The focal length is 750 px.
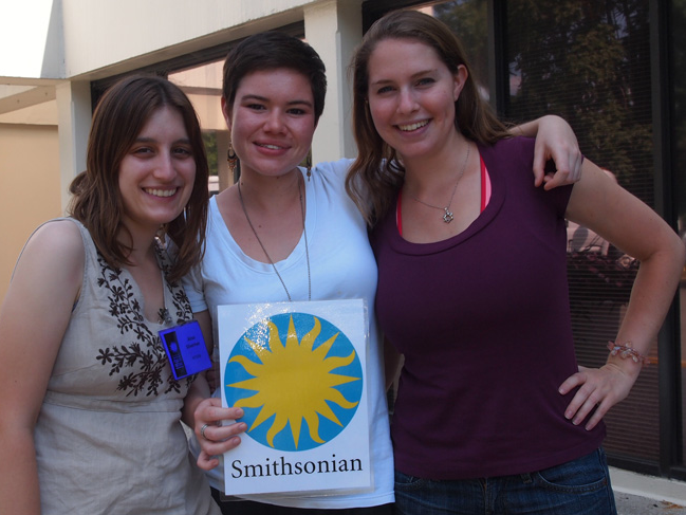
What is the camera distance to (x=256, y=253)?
6.57ft

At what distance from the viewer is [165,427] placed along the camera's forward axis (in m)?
1.80

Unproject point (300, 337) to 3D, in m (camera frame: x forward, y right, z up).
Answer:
(1.85, -0.10, -0.20)

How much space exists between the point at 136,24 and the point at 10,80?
2.08 metres

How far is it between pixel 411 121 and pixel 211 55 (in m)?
4.55

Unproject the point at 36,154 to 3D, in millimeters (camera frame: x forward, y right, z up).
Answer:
(11491, -4718, 1578)

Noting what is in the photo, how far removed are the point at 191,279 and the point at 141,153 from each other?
38cm

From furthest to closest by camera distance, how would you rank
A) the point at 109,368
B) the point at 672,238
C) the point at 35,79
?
the point at 35,79
the point at 672,238
the point at 109,368

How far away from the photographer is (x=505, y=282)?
1785mm

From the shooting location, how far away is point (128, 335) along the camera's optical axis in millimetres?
1723

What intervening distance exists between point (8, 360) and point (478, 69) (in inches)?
140

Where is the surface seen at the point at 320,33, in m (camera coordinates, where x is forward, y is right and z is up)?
(4.82, -0.14, 1.44)

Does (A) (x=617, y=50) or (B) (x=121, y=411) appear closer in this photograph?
(B) (x=121, y=411)

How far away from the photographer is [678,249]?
6.65 ft

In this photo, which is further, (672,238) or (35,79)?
(35,79)

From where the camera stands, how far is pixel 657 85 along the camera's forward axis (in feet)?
12.4

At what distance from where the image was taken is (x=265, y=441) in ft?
6.02

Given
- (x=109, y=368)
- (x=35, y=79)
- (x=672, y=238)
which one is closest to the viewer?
(x=109, y=368)

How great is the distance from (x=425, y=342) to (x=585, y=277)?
2624 mm

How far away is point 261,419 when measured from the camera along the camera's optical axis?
6.03 ft

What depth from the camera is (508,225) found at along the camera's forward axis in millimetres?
1829

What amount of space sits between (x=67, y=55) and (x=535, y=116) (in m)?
5.34
